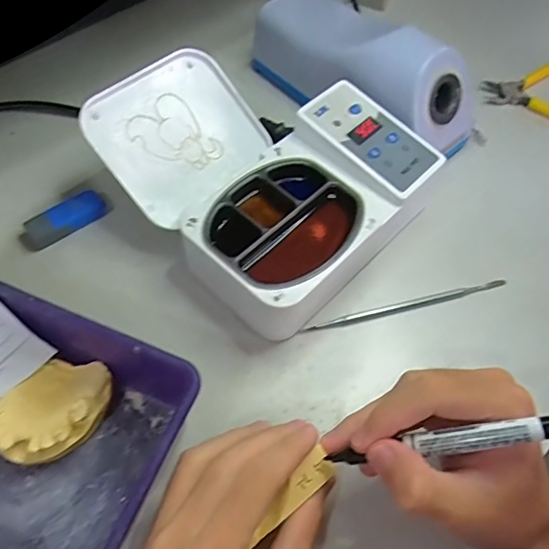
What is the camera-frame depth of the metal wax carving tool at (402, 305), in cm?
37.4
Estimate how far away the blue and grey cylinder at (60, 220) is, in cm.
39.8
